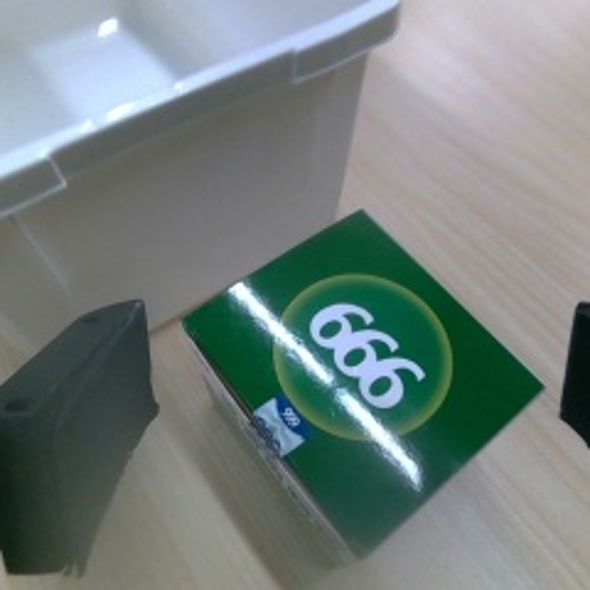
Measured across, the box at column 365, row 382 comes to 75 mm.
